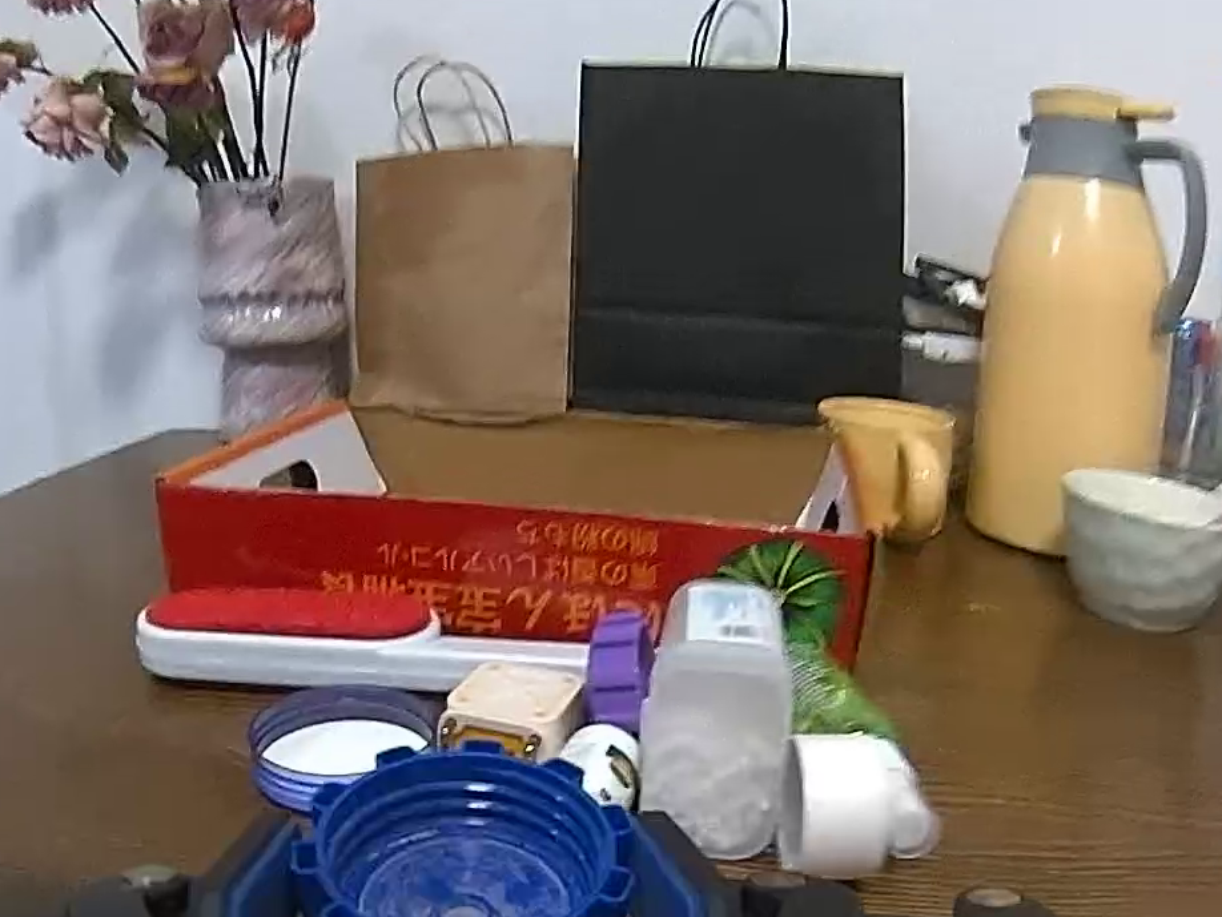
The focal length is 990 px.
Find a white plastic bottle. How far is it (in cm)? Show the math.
Position in the image: (716, 706)
Opposite edges: (642, 712), (789, 724)
Apparent size = sqrt((789 - 642)^2 + (724 - 712)^2) = 147 px
Physical size: about 4.4 cm
Distance from the camera = focal length * physical size / apparent size = 990 * 4.4 / 147 = 29.6 cm
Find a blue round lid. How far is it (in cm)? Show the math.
Position in the image: (458, 880)
Opposite edges: (301, 903), (626, 863)
Apparent size = sqrt((626 - 301)^2 + (903 - 863)^2) = 327 px
Physical size: about 4.3 cm
Distance from the camera = focal length * physical size / apparent size = 990 * 4.3 / 327 = 13.0 cm
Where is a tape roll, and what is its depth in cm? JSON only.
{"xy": [857, 813], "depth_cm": 25.6}
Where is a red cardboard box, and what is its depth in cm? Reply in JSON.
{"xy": [525, 531], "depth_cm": 40.7}
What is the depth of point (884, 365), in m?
0.677
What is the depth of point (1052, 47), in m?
0.635
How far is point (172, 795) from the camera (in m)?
0.333
